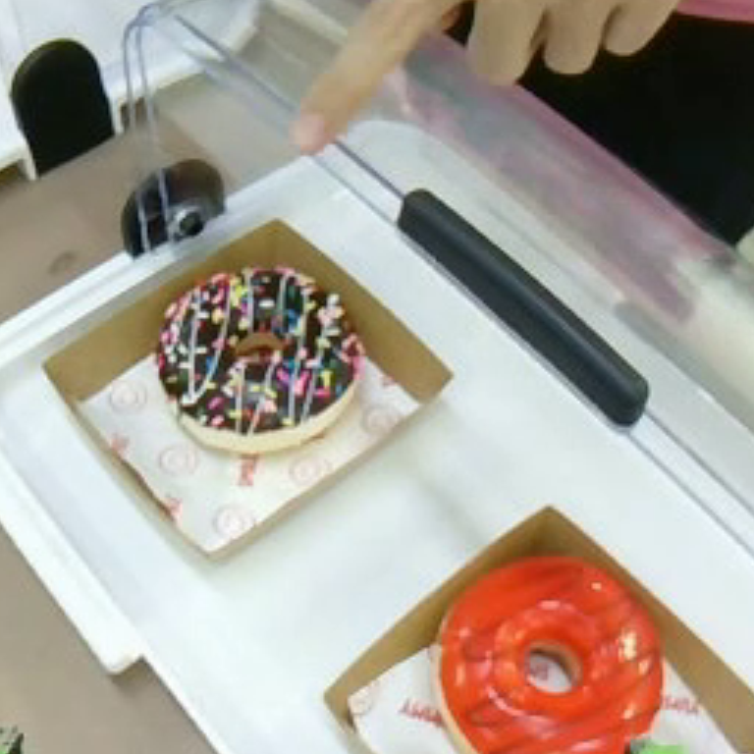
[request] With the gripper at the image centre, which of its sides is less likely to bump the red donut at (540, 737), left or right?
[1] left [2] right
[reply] [1]
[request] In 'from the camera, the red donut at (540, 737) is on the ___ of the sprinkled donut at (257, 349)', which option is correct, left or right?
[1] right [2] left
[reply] [1]
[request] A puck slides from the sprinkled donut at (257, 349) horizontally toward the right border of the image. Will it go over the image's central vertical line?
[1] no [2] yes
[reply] [2]
